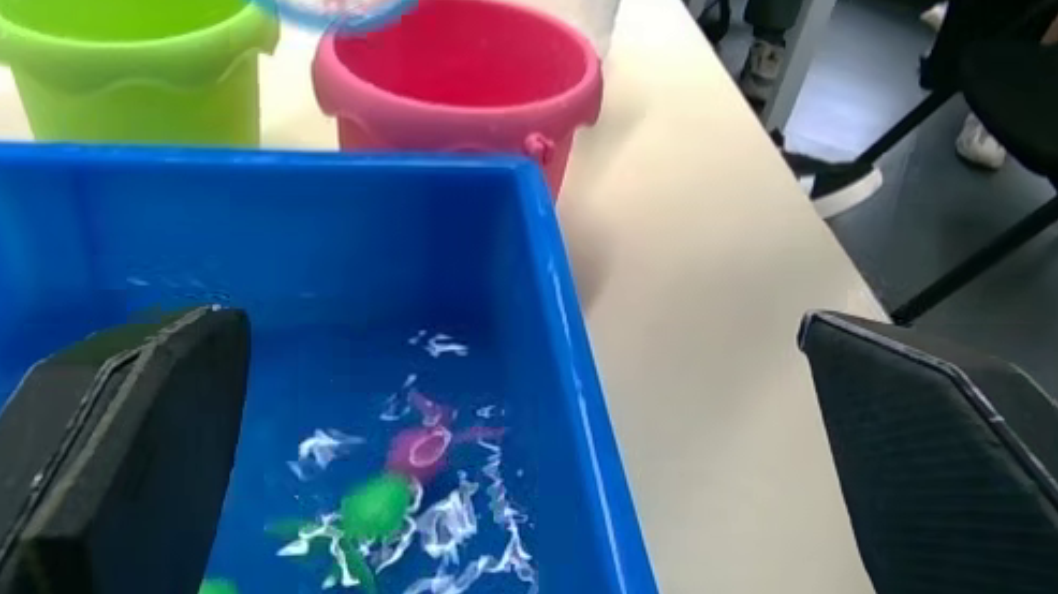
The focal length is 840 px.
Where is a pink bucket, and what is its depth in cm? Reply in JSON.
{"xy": [473, 73], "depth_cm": 36.9}
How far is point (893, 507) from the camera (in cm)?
7.9
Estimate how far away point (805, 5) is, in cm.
127.3
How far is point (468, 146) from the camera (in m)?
0.276
